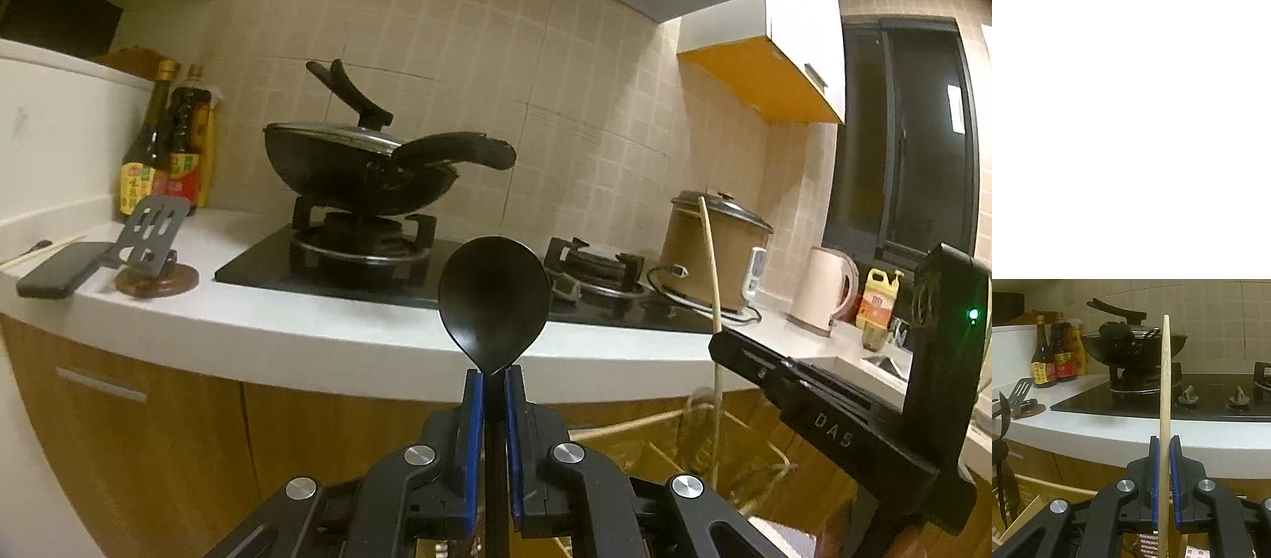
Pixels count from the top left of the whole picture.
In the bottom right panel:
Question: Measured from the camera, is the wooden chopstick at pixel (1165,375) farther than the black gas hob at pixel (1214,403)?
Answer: nope

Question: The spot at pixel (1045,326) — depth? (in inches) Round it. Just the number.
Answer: 30

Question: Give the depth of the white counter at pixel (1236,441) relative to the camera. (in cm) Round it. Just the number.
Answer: 26

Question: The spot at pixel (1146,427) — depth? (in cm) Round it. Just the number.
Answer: 35

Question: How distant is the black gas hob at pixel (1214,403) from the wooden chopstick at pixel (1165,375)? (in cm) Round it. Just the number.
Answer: 30

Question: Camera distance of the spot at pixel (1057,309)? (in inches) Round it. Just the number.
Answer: 37

